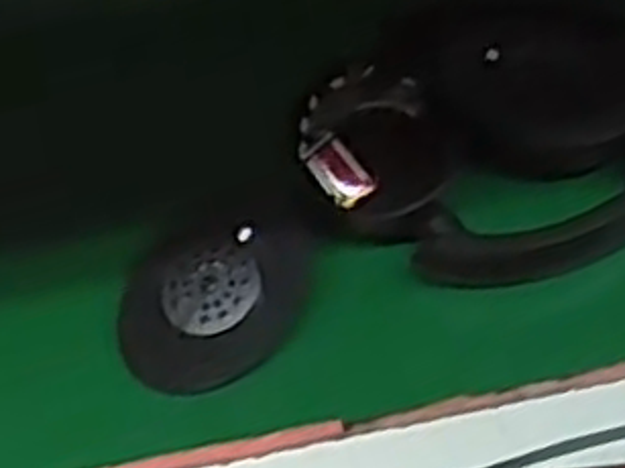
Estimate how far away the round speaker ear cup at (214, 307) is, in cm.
49.4
